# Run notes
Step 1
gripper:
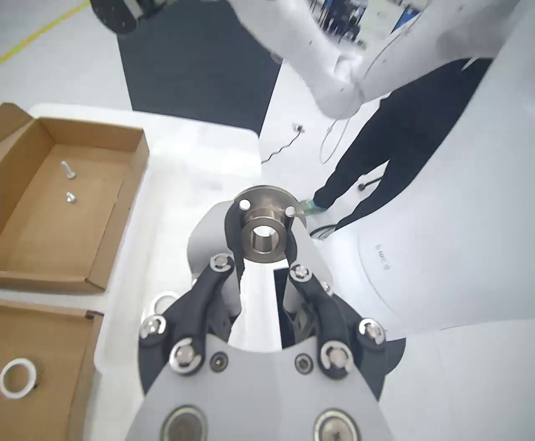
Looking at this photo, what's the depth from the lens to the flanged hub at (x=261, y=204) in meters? 0.127 m
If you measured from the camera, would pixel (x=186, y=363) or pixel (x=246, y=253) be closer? pixel (x=186, y=363)
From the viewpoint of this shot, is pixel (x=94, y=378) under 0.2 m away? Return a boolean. false
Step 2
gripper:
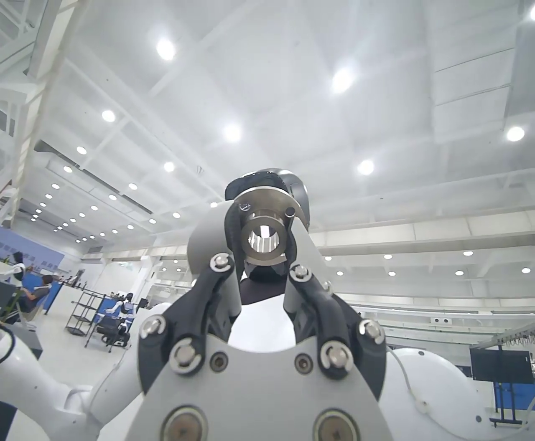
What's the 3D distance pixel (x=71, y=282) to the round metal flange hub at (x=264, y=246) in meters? 8.358 m
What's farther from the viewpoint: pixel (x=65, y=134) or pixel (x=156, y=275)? pixel (x=156, y=275)
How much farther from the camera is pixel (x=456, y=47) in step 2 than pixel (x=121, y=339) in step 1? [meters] 2.050 m
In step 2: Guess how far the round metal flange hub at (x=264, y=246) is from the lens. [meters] 0.140 m
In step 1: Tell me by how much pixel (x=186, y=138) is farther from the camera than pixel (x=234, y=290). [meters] 0.427 m
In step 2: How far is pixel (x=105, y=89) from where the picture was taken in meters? 3.481 m
